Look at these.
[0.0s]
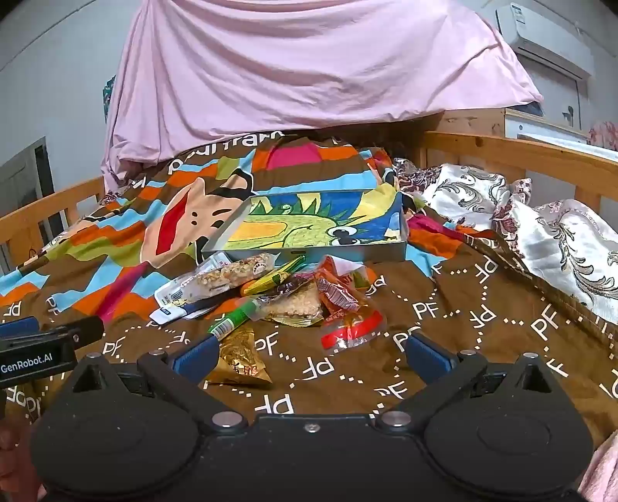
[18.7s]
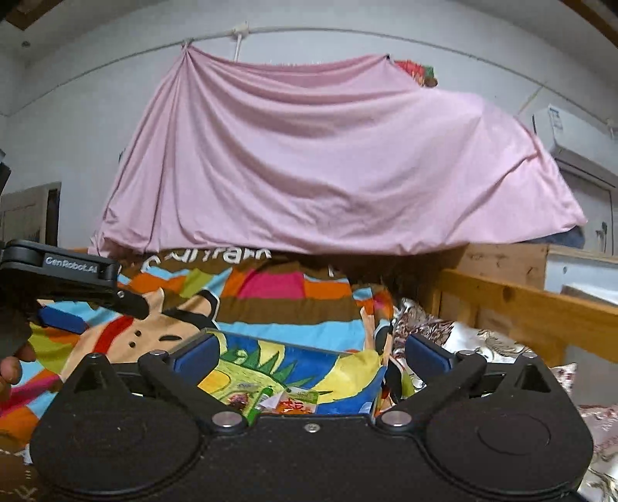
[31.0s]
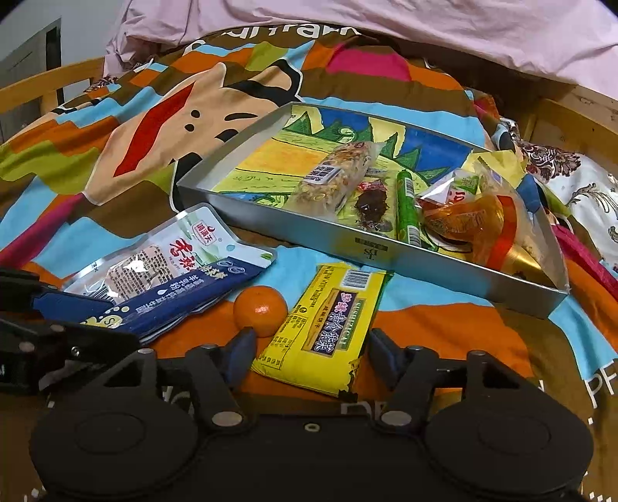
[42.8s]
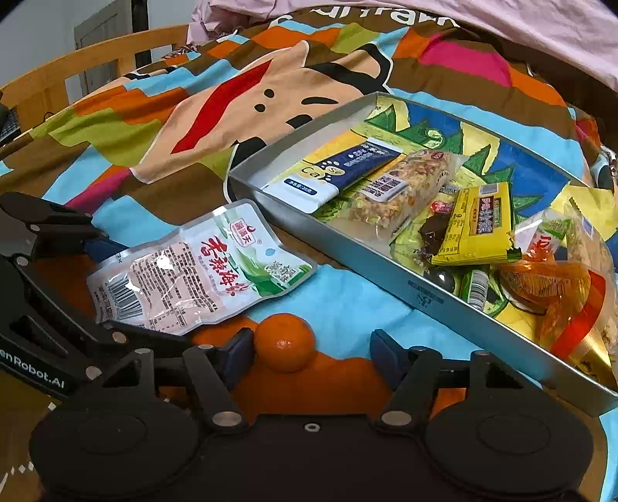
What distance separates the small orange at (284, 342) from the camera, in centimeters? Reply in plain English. It's about 14.5 cm away.
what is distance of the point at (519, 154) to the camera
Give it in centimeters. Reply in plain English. It's roughly 25.3 cm from the lens.
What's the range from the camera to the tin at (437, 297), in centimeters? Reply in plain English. That's 15.0 cm.
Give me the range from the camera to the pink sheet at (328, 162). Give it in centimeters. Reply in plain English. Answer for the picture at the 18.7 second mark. It's roughly 73.0 cm from the lens.
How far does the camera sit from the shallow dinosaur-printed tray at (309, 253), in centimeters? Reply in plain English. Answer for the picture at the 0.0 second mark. The shallow dinosaur-printed tray at (309, 253) sits about 44.2 cm away.
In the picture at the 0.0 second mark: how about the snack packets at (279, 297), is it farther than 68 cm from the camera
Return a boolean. false
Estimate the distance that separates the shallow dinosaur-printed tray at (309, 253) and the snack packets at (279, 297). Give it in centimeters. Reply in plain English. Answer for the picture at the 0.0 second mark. Close to 12.0 cm.
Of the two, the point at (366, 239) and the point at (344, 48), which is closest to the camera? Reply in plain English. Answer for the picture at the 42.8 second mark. The nearer one is the point at (366, 239).
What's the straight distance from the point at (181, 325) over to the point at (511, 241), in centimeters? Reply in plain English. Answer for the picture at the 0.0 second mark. Roughly 42.2 cm.
